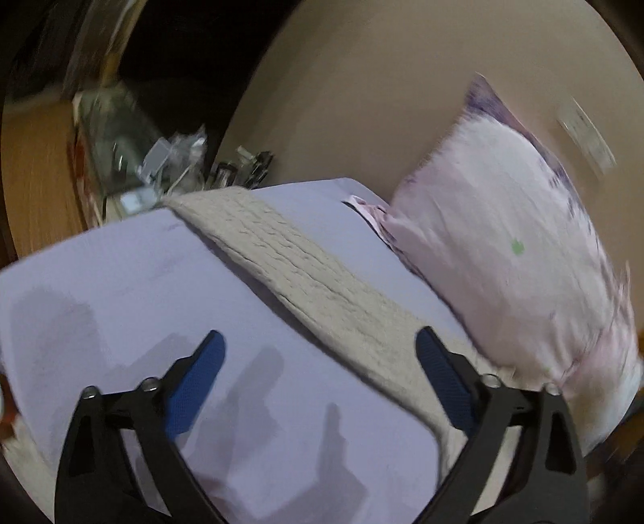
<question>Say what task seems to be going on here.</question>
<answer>Possibly handling or arranging the knitted fabric</answer>
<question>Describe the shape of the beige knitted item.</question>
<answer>It is a long, narrow strip.</answer>
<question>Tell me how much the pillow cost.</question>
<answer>I can't tell the pillow's price from a photo.</answer>
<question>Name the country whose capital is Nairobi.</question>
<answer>Nairobi is the capital of Kenya.</answer>
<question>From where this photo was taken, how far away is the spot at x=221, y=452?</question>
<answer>That's 0.097 m.</answer>
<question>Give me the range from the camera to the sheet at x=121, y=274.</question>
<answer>0.126 m from the camera.</answer>
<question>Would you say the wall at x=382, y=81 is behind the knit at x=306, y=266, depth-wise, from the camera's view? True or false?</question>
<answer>True</answer>
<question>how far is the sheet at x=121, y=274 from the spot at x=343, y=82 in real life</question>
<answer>They're about 0.540 m apart.</answer>
